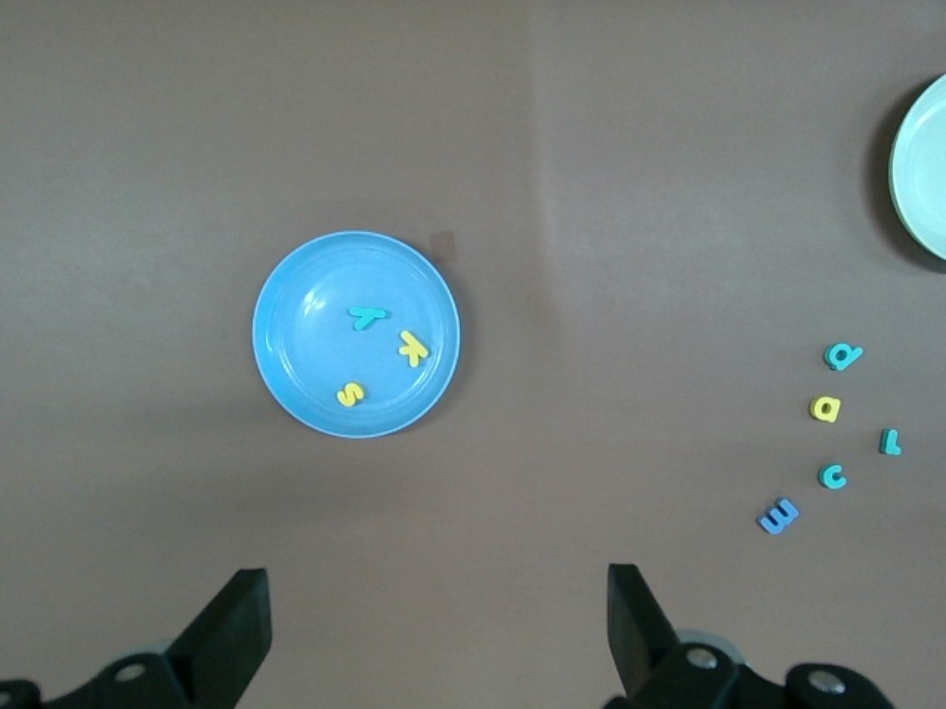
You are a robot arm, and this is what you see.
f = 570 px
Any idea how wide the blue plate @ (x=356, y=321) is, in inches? 7.7in or so.
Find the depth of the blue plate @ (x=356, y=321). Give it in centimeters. It's about 56.2cm away.
